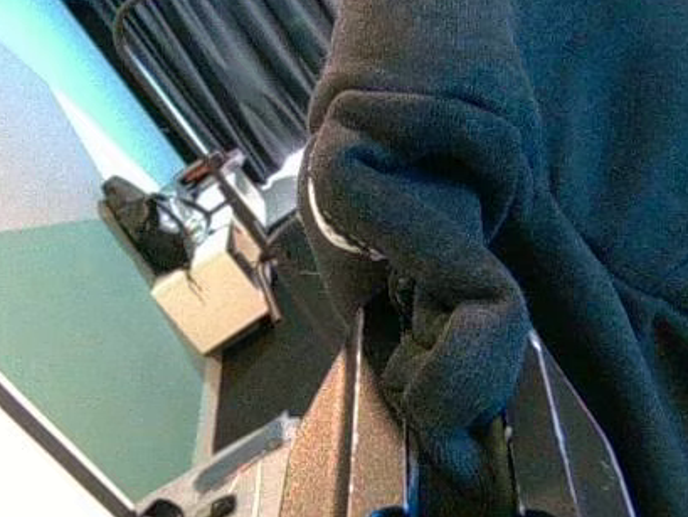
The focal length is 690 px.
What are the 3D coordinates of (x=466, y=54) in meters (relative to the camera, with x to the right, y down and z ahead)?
(0.016, -0.026, 0.086)

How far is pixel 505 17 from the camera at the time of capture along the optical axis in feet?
0.309

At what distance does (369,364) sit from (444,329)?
0.036ft

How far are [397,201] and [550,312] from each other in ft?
0.117

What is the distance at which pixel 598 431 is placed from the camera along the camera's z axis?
7.2 cm

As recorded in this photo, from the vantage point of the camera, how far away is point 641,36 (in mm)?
123

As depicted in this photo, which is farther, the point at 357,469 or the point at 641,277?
the point at 641,277

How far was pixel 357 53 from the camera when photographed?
89mm

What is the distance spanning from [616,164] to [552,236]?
0.032m

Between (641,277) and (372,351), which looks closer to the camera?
(372,351)

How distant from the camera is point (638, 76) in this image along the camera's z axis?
4.79 inches

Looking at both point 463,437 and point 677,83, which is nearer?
point 463,437

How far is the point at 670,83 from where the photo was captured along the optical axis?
12.3 centimetres

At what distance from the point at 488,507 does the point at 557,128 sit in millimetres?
68

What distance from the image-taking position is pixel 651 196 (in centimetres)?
11.7

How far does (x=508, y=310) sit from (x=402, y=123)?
25 millimetres

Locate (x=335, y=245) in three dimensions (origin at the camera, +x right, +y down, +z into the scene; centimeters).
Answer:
(-0.1, -0.2, 8.7)

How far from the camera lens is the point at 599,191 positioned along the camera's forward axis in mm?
115

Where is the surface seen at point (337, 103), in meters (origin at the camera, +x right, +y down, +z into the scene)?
(-0.001, -0.019, 0.084)

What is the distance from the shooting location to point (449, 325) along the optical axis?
7.1 cm
